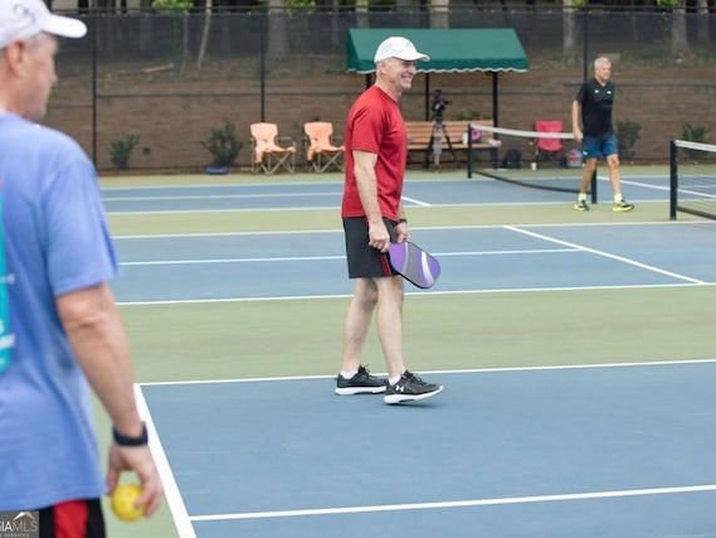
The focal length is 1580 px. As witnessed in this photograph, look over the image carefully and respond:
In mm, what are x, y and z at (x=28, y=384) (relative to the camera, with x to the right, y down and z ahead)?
(-658, 231, 3161)

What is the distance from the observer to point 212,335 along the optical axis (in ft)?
34.8

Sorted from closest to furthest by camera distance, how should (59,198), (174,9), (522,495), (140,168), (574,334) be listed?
1. (59,198)
2. (522,495)
3. (574,334)
4. (140,168)
5. (174,9)

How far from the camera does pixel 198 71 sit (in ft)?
94.2

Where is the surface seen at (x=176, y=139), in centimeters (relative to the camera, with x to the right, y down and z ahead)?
(-323, -231, 2827)

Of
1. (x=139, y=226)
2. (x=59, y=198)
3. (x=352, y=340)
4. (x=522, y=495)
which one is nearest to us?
(x=59, y=198)

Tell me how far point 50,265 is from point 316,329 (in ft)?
25.2

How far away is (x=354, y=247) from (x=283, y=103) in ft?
67.9

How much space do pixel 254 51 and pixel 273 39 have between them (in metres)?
0.46

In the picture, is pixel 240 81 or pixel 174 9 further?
pixel 174 9

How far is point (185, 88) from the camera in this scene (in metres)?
28.5

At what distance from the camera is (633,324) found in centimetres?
1087

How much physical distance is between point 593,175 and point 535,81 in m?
9.43

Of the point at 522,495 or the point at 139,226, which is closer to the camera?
the point at 522,495

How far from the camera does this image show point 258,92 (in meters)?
28.7

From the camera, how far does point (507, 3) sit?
147ft

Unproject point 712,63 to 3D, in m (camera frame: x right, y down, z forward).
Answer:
(6.79, -3.93, 30.31)

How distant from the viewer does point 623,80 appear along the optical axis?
3021 cm

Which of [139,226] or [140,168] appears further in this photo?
[140,168]

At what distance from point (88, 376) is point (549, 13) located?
2760 centimetres

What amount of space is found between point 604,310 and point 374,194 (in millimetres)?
3965

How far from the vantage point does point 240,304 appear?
12041mm

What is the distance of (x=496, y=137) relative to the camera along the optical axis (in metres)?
28.7
